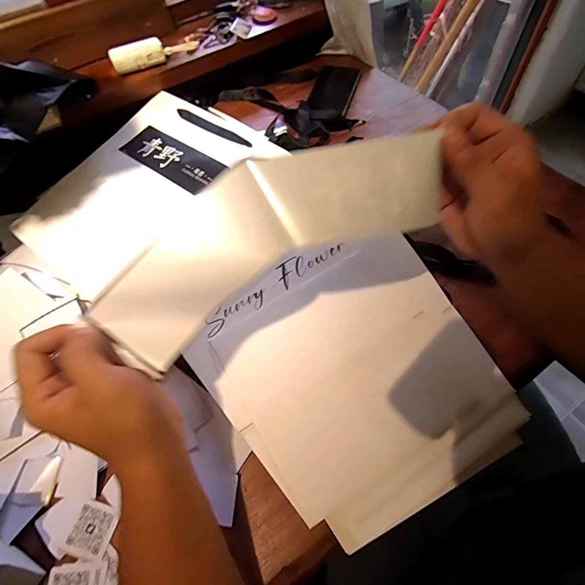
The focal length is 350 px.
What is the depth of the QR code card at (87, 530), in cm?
33.9
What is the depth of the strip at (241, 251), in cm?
26.9
